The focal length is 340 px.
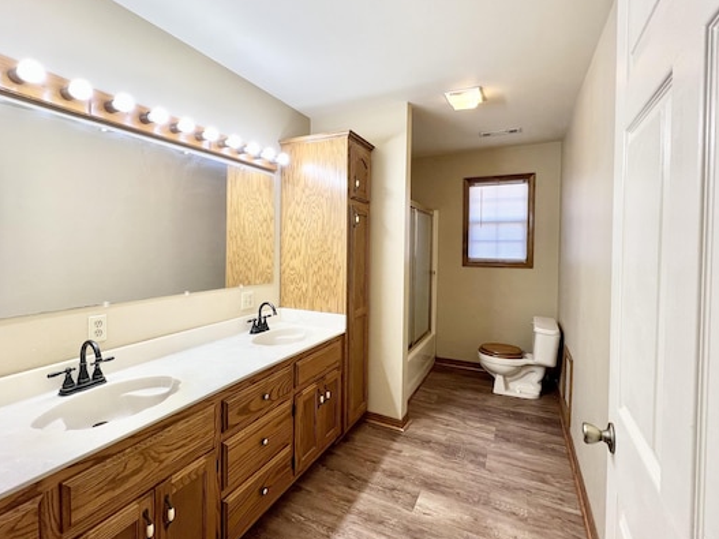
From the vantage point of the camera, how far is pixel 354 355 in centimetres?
247

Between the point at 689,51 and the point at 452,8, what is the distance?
1.34 meters

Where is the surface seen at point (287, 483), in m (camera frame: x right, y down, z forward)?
(-0.38, 1.10, 1.82)

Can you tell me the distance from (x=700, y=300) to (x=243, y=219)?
2148mm

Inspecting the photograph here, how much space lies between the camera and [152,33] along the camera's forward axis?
5.16 ft

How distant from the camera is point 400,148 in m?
2.50

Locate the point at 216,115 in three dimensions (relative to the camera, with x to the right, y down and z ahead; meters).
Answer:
(-0.85, -0.92, 1.95)

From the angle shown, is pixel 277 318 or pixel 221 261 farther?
pixel 277 318

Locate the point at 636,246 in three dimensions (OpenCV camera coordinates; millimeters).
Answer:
(558, -50, 715)

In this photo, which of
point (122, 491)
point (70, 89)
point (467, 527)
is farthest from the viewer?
point (467, 527)

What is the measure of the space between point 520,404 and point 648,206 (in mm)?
2936

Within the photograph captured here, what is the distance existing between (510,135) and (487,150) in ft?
1.53

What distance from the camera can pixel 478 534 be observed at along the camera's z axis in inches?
68.2

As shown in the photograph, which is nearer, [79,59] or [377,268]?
[79,59]

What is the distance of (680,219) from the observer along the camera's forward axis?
1.60 feet

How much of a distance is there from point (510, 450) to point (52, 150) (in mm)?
3016

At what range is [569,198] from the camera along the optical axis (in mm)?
2799

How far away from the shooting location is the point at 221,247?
2.04m

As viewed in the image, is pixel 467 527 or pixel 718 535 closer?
pixel 718 535

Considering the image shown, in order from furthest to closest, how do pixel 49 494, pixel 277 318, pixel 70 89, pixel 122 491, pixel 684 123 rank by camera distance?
pixel 277 318 → pixel 70 89 → pixel 122 491 → pixel 49 494 → pixel 684 123

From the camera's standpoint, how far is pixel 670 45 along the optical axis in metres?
0.54

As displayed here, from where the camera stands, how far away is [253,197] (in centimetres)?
226

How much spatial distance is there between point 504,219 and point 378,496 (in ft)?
9.56
